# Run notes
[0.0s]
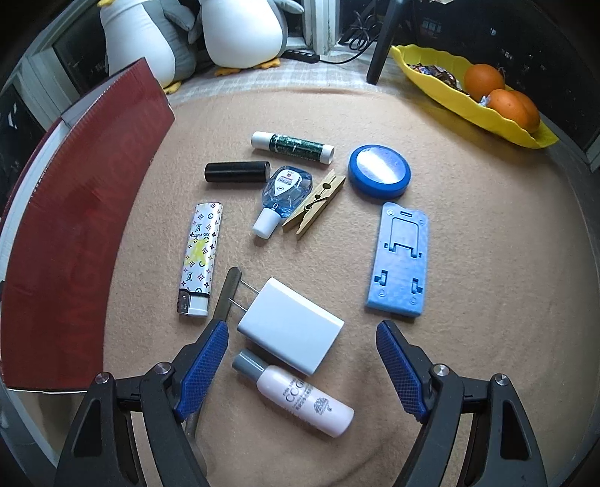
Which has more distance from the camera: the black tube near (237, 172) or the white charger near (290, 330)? black tube
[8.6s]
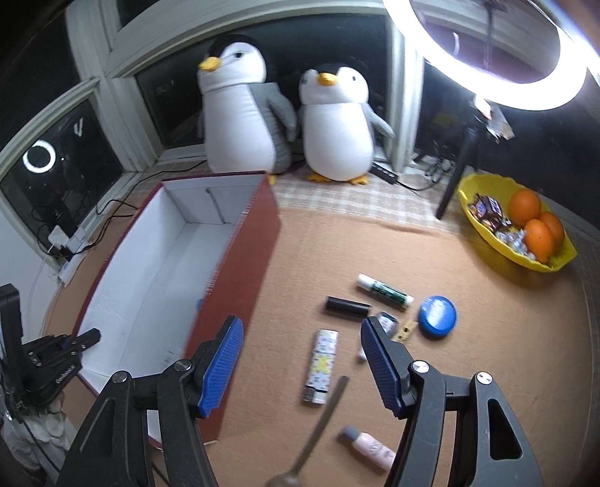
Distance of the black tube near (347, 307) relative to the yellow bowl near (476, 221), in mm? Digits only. 228
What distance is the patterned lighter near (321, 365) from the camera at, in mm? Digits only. 222
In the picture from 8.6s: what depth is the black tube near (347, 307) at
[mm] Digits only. 252
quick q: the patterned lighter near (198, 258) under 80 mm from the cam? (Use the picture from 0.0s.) No
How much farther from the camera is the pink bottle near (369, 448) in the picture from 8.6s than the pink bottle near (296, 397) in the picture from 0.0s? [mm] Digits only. 54
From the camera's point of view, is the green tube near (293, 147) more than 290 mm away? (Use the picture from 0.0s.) No
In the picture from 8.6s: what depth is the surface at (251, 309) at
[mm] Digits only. 265
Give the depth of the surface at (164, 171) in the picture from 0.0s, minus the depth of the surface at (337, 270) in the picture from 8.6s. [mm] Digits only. -109
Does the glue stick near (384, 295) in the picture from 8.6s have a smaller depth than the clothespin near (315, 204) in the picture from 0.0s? No
